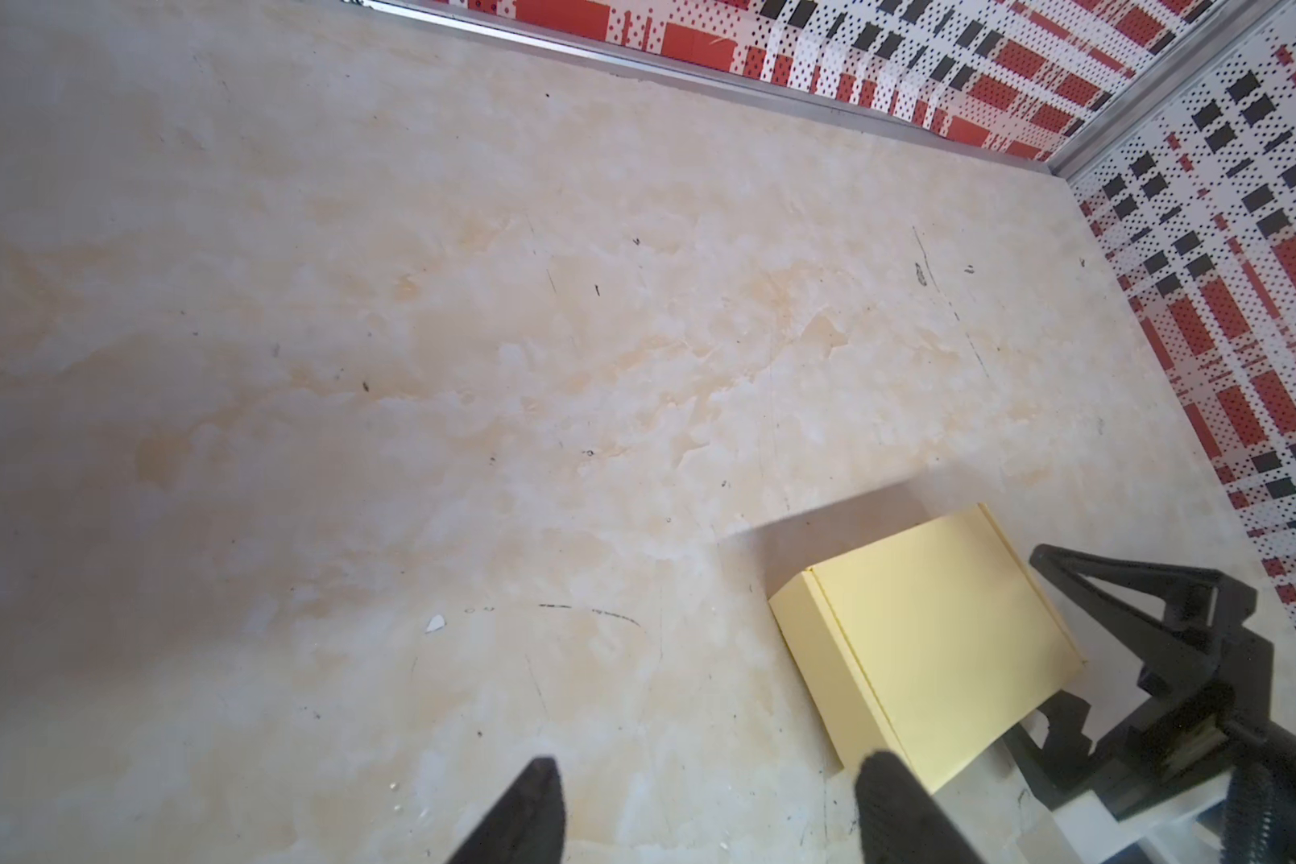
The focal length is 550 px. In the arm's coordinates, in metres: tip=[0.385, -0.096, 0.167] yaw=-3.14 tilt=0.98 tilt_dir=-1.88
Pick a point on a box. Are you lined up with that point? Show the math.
Box: pixel (925, 635)
Spot straight below the gripper: (544, 773)
Offset right in the image ≈ 0.175 m
Offset up in the image ≈ 0.058 m
Image right, in the arm's axes = (cos(yaw), sin(yaw)) = (cos(-3.14), sin(-3.14)) = (-1.000, -0.002)
Image up, in the arm's axes = (-sin(yaw), cos(yaw)) = (0.002, -1.000)
Move = offset right × image right + offset up × image up = 0.175 × (-1.000, -0.002) + 0.058 × (0.002, -1.000) = (-0.175, -0.058) m
Goal = tip + move = (0.385, -0.096) + (-0.175, -0.058) = (0.210, -0.154) m
Distance to move = √((-0.175)² + (-0.058)²) = 0.184 m
Lined up (within 0.02 m)? 0.184 ≥ 0.02, so no
